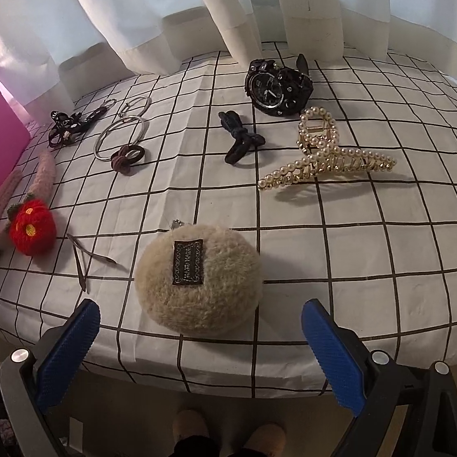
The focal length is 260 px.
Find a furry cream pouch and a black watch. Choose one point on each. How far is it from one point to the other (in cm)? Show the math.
Furry cream pouch: at (198, 275), depth ≈ 12.8 cm
Black watch: at (280, 91), depth ≈ 19.6 cm
Gap across the image ≈ 16.9 cm
Depth gap = 19.6 - 12.8 = 6.8 cm
Distance = √(gap across the image² + depth gap²) = √(16.9² + 6.8²) = 18.2 cm
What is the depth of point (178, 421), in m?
0.69
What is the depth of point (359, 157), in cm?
15.0
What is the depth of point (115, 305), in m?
0.18
